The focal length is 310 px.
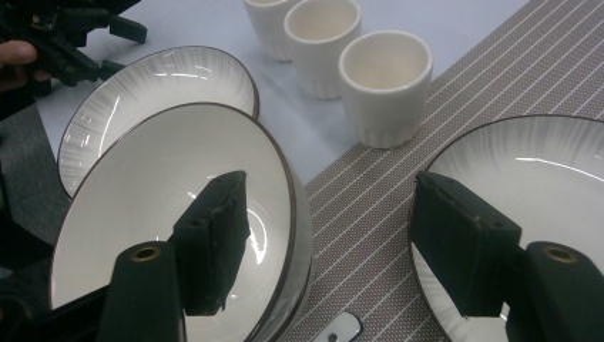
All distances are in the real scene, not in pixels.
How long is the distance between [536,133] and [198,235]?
0.239 metres

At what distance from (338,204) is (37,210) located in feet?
4.458

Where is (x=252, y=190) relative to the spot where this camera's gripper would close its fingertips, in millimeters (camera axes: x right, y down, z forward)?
(-37, 4, 67)

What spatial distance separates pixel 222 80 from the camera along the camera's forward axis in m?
0.298

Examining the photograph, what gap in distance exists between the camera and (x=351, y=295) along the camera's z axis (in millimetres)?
207

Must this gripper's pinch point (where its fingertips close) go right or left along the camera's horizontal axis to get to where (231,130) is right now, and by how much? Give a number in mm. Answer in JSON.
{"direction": "left", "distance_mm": 43}

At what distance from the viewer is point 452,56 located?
0.958 ft

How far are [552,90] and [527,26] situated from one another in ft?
0.265

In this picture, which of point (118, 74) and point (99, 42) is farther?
point (99, 42)

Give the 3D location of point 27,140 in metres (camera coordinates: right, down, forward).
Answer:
(-1.190, -0.135, 1.336)

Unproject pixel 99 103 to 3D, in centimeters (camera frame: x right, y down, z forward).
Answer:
(-19.8, -6.6, 30.0)

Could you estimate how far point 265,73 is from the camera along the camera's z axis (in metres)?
0.327

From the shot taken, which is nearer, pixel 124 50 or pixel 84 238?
pixel 84 238

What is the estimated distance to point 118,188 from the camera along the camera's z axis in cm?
16.9

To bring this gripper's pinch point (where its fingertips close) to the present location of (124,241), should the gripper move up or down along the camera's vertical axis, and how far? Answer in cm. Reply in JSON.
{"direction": "down", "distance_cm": 3.3}

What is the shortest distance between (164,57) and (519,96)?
33.0 cm

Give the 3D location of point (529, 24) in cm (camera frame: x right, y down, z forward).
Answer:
(21.8, -14.0, 29.4)

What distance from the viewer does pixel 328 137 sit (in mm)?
273

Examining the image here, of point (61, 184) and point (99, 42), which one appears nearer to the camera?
point (61, 184)

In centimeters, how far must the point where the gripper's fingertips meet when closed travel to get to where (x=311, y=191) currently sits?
13.8

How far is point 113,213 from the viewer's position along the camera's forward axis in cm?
17.0

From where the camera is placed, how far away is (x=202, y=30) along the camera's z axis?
38.6cm

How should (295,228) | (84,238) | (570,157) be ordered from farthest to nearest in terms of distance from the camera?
(570,157)
(84,238)
(295,228)

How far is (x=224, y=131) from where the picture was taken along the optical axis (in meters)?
0.156

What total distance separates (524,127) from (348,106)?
0.403ft

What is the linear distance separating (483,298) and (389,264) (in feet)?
0.475

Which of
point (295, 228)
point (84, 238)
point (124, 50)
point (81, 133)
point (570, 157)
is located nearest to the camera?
point (295, 228)
